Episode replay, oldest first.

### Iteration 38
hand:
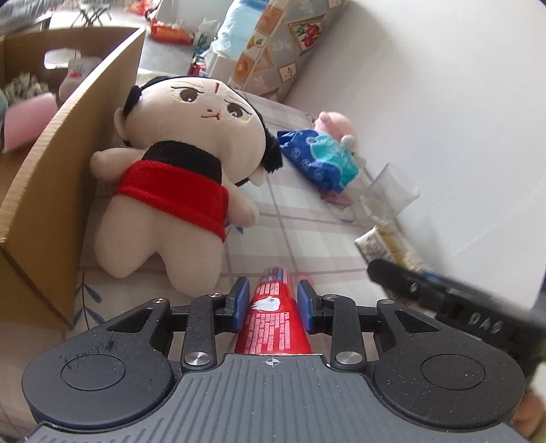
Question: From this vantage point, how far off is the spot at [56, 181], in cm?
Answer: about 10.3 cm

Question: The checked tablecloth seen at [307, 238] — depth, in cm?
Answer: about 29.8 cm

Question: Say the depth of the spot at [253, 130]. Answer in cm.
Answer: about 21.2 cm

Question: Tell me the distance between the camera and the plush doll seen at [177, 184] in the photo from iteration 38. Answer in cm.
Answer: about 16.8 cm

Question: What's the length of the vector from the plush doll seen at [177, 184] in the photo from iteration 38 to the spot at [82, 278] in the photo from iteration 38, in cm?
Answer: about 10.9 cm


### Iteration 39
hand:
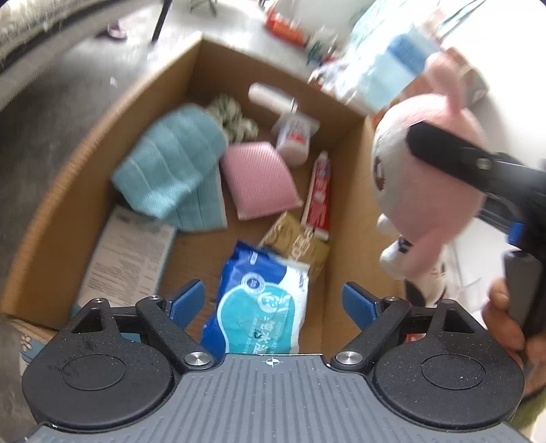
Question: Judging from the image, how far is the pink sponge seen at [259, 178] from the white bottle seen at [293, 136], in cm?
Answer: about 9.5 cm

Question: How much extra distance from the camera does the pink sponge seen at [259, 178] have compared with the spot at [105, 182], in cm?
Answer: about 13.0 cm

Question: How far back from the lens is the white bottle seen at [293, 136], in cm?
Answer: about 34.6 cm

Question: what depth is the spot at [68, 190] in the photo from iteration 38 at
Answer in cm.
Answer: about 12.2 cm

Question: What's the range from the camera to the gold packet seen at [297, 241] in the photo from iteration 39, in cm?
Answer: about 28.2 cm

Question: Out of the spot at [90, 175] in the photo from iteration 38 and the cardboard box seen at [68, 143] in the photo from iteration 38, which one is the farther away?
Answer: the spot at [90, 175] in the photo from iteration 38

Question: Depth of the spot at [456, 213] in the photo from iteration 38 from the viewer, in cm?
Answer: about 34.6 cm

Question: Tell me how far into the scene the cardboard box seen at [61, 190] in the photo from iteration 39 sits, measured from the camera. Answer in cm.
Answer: about 11.3 cm

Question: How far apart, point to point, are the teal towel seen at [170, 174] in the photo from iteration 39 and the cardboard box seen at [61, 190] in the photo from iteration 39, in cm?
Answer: about 12.1 cm

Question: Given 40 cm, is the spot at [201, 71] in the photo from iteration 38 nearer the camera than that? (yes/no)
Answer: no

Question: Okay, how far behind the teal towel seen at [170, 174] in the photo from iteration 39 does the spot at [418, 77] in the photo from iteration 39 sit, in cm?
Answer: about 39.5 cm

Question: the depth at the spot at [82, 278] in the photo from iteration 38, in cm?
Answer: about 15.6 cm

